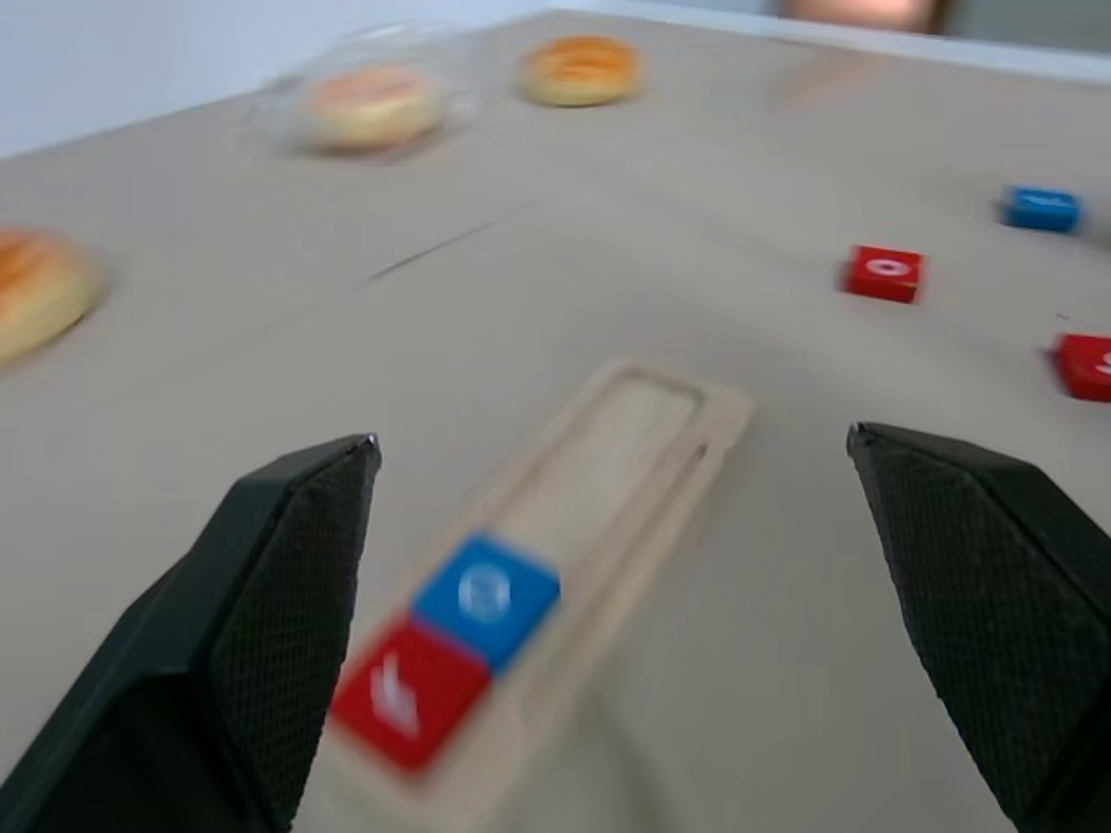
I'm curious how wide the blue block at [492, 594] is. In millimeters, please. 30 mm.
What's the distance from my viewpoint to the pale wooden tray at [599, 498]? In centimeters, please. 21.8 cm.
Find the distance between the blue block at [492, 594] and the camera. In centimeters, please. 18.1 cm.
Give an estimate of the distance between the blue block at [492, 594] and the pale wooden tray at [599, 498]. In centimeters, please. 5.3 cm.
